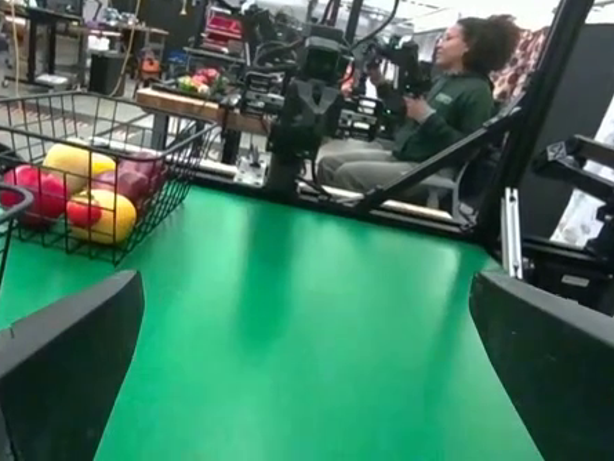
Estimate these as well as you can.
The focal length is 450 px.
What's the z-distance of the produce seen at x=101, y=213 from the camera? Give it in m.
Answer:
I'd estimate 0.456 m.
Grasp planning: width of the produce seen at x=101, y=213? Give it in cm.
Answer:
Something like 6.7 cm.
